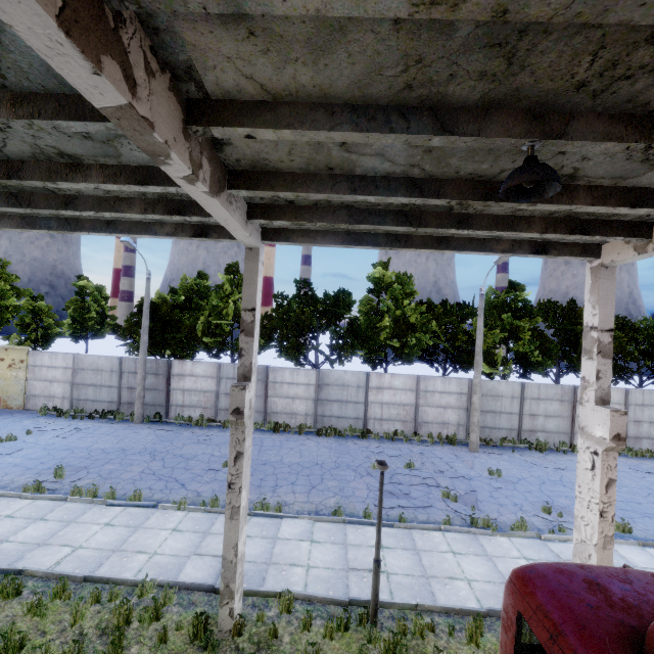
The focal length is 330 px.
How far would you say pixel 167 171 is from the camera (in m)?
3.52

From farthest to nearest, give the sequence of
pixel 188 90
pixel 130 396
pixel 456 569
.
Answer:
pixel 130 396, pixel 456 569, pixel 188 90

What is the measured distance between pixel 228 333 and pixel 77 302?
2454 cm

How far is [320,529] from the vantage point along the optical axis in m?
9.90

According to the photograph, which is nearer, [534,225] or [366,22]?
[366,22]

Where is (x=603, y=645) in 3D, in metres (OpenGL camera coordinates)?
(2.12, -2.44, -2.51)

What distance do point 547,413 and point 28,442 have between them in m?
27.2

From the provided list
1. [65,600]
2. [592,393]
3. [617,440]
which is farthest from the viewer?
[65,600]

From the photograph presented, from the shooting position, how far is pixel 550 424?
758 inches

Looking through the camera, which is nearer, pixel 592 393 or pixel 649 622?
pixel 649 622

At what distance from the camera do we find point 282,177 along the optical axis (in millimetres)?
4551

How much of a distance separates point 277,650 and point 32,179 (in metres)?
8.90

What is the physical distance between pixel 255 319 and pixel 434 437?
1656 cm

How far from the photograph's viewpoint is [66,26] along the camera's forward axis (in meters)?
1.89

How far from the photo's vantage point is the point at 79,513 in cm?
1000

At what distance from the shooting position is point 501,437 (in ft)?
63.5

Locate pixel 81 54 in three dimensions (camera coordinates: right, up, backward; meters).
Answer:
(-1.52, 1.69, -2.03)

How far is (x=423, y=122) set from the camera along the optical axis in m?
3.24

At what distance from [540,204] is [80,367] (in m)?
24.3

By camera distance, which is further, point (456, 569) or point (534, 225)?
point (456, 569)

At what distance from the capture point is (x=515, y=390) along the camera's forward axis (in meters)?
19.3

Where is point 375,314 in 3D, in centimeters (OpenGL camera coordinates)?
(364, 96, -2452)

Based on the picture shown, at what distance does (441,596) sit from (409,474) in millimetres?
6499
